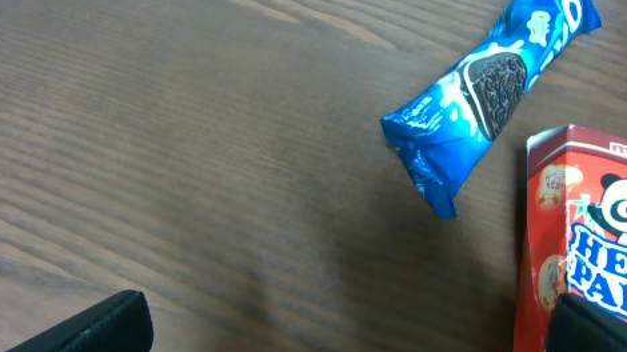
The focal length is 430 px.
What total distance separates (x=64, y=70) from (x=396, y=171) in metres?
0.188

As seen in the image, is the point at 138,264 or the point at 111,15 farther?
the point at 111,15

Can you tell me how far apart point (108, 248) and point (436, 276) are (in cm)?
14.3

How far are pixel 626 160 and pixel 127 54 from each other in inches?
10.10

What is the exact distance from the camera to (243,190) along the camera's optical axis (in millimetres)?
209

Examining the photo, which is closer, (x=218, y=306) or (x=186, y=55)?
(x=218, y=306)

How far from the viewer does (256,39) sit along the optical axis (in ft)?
0.859

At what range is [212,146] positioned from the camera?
0.728ft

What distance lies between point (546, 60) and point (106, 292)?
229 millimetres

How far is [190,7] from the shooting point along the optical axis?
0.899 ft

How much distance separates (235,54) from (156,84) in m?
0.047

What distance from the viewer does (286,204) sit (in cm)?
20.6

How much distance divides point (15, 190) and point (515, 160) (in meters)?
0.244

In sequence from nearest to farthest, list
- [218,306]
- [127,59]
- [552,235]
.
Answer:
[552,235] → [218,306] → [127,59]

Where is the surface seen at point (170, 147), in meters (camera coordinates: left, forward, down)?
(0.071, 0.220, -0.014)

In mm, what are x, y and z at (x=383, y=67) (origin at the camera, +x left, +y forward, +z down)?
(-42, 253, -65)

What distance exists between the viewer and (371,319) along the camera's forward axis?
0.180 metres

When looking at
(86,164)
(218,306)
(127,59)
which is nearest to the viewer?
(218,306)

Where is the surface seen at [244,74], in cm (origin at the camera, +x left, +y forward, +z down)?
(3.8, 24.7, -5.8)

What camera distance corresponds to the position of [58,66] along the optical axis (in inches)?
9.65

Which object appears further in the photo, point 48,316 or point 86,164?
point 86,164

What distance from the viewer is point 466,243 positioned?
19.9 cm

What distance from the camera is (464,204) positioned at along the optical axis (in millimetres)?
209
